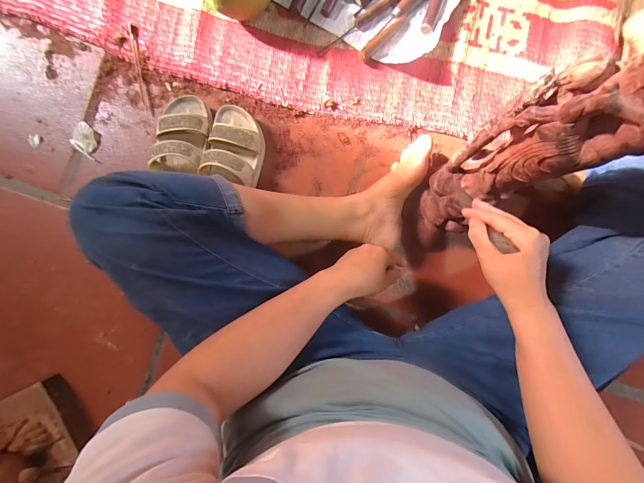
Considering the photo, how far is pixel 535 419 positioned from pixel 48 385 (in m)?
0.75

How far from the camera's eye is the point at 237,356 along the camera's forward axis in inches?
11.82

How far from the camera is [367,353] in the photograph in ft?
1.20

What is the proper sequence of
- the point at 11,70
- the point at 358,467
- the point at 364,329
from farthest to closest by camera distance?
the point at 11,70 > the point at 364,329 > the point at 358,467

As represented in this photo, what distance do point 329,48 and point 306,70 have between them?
2.29 inches

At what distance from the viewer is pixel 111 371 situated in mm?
578

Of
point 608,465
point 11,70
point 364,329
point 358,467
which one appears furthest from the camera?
point 11,70

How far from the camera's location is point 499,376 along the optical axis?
0.37 meters

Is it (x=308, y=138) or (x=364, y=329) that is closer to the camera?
(x=364, y=329)

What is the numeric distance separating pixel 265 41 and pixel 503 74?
0.43 meters

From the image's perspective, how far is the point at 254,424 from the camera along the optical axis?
1.024 ft

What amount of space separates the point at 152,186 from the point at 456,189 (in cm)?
41.5

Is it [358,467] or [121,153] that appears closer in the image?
[358,467]

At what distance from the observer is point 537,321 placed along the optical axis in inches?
12.64

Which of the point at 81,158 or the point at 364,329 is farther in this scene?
the point at 81,158

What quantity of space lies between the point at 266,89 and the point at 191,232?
33.8cm

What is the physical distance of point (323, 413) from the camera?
291mm

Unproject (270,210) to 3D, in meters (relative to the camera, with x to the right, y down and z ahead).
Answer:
(-0.071, -0.043, 0.425)

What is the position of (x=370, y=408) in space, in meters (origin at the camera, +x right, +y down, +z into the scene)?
(0.044, 0.154, 0.283)

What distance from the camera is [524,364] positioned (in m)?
0.33

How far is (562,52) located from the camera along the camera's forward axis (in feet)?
1.78

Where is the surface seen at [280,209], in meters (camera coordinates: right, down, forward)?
(-0.059, -0.046, 0.436)

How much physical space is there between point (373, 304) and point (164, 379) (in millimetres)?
366
